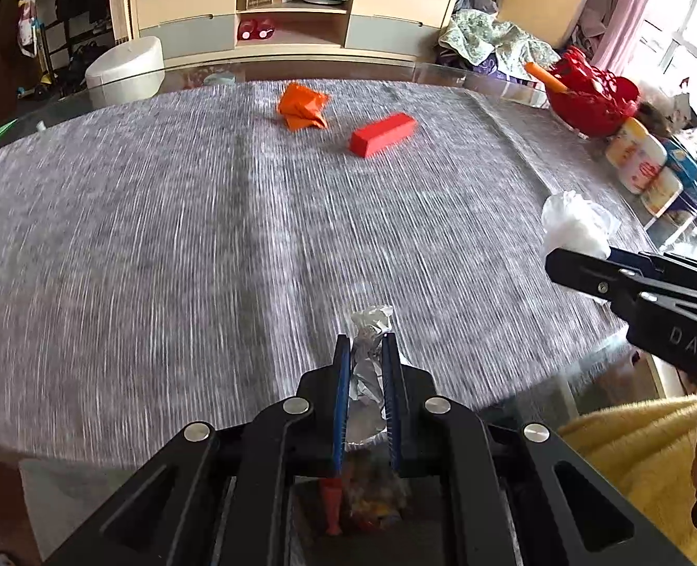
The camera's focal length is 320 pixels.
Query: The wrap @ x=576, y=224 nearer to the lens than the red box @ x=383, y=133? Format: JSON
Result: {"result": true}
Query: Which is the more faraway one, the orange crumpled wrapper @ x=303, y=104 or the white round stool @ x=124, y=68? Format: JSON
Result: {"result": "white round stool"}
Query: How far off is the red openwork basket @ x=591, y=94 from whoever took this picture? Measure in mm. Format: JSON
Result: {"result_mm": 379}
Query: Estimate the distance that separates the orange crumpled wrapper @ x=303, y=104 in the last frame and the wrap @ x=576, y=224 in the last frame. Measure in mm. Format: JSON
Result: {"result_mm": 256}
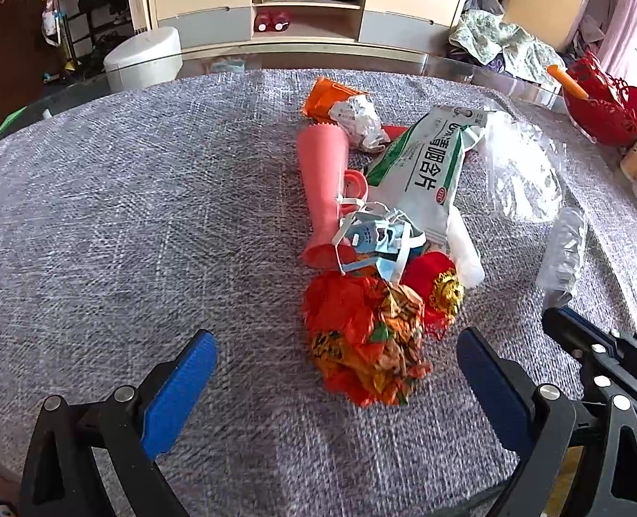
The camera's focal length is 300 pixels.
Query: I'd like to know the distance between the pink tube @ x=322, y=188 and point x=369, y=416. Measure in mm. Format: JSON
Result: {"result_mm": 122}
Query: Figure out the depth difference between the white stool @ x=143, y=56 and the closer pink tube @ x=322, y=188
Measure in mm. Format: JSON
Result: {"result_mm": 563}
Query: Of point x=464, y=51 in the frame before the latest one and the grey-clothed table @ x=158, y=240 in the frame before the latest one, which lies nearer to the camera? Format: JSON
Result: {"result": "grey-clothed table @ x=158, y=240 in the frame before the latest one"}
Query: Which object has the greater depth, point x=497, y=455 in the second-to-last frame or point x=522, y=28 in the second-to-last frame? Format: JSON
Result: {"result": "point x=522, y=28 in the second-to-last frame"}
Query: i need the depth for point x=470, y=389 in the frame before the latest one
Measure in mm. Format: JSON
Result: {"result_mm": 182}
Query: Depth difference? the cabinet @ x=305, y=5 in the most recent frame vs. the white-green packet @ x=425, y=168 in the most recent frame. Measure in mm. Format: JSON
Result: {"result_mm": 830}
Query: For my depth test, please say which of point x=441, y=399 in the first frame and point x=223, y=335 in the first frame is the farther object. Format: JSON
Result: {"result": "point x=223, y=335 in the first frame"}
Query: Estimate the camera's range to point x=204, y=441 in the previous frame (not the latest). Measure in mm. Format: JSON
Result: {"result_mm": 65}
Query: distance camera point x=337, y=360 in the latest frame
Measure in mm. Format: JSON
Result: {"result_mm": 111}
